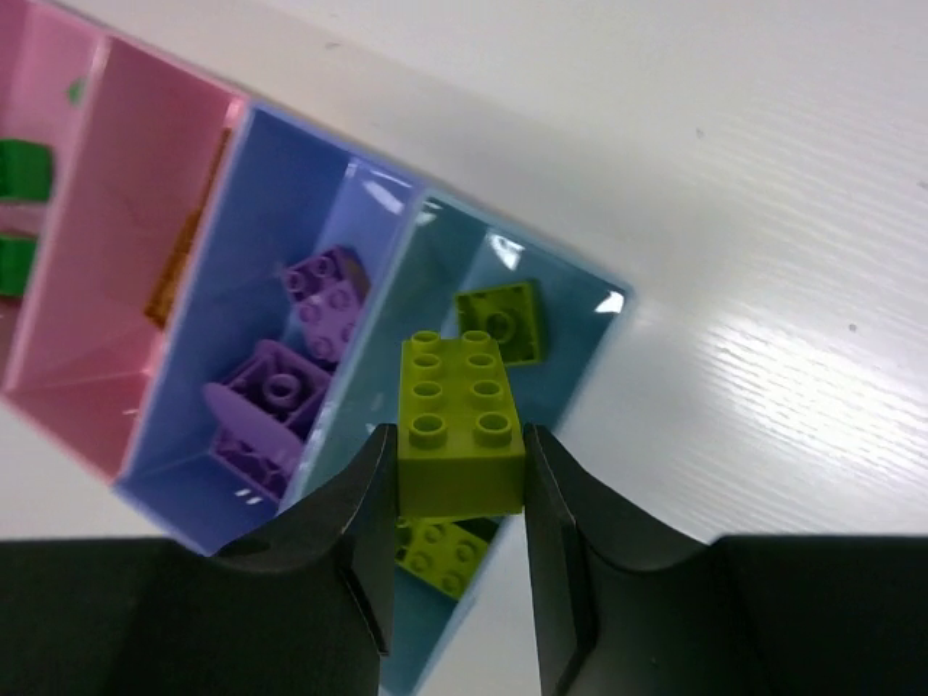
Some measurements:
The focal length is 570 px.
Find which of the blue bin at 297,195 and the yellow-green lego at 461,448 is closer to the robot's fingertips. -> The yellow-green lego
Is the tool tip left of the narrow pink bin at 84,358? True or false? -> False
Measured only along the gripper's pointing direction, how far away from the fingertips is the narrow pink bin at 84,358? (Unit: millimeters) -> 99 millimetres
